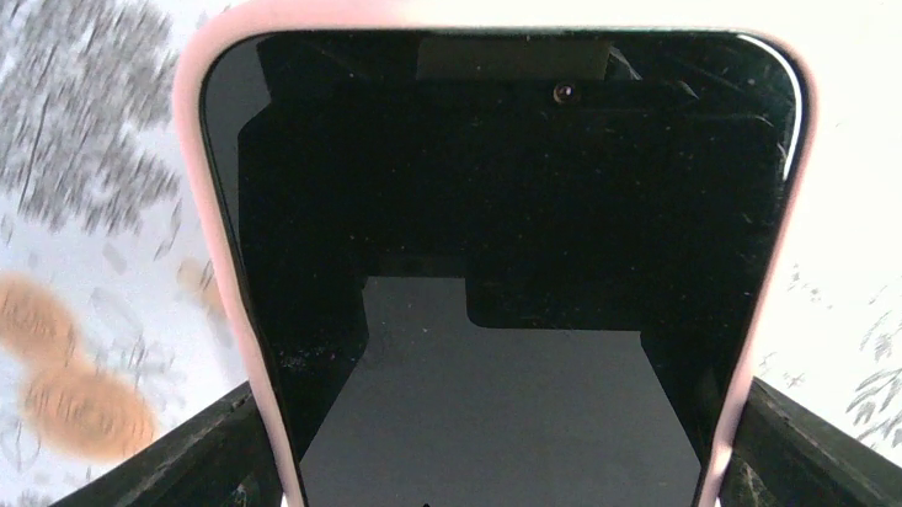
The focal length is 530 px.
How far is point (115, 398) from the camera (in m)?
0.19
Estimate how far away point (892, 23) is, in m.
0.13
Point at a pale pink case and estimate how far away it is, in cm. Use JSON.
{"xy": [302, 9], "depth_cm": 6.0}
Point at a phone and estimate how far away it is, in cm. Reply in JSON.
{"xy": [494, 167], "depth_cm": 6.6}
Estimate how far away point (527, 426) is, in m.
0.09
